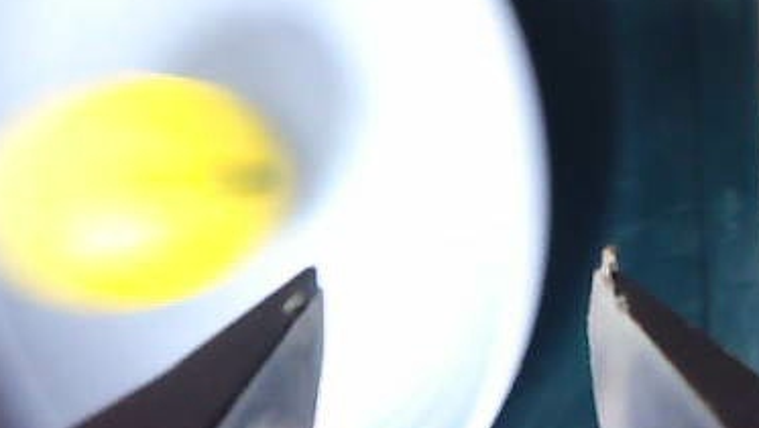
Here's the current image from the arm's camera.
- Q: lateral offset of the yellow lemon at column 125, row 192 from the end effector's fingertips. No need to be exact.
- Looks like 0.07 m left.
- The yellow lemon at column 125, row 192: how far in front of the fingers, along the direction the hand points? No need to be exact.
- Approx. 0.07 m.
